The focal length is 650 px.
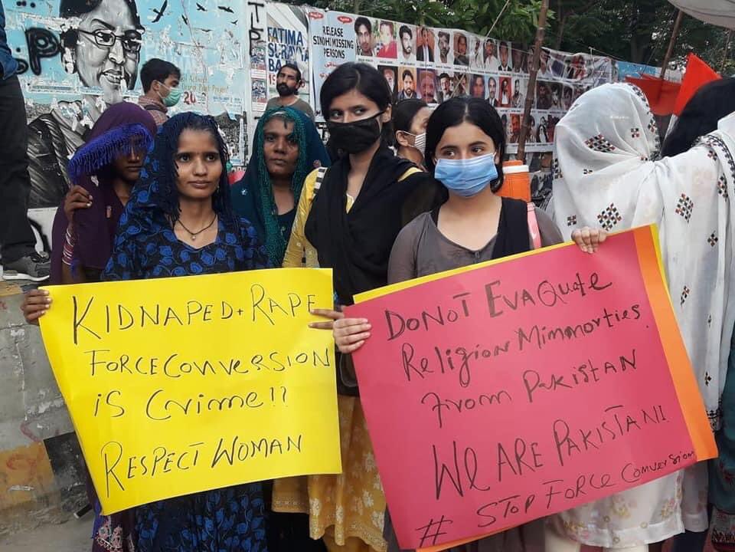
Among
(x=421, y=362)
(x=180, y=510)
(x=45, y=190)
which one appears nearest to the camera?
(x=421, y=362)

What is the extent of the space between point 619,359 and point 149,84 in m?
3.68

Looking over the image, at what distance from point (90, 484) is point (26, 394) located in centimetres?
88

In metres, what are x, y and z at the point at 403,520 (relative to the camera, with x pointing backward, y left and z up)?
(-1.68, -0.09, -0.63)

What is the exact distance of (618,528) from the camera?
75.3 inches

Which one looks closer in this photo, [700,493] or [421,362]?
[421,362]

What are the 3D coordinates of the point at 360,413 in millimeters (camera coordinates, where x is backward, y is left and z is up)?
(-2283, 23, -480)

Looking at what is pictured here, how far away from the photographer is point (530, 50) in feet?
27.9

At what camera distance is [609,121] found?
6.36 ft

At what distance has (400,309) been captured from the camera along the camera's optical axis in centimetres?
171

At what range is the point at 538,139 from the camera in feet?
29.2

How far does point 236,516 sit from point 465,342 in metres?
0.96

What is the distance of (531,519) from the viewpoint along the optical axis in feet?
5.56

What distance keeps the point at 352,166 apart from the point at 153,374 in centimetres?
100

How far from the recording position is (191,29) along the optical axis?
4594mm

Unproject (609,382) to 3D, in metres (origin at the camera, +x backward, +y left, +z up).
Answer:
(-1.72, -0.64, -0.28)

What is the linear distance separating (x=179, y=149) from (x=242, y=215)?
2.04ft

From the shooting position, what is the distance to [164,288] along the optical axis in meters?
1.87

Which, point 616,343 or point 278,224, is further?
point 278,224

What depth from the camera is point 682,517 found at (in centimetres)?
215

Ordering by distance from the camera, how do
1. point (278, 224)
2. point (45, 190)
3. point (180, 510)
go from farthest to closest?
point (45, 190), point (278, 224), point (180, 510)

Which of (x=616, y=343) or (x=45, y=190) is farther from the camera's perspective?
(x=45, y=190)

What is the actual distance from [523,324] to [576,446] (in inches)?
13.4
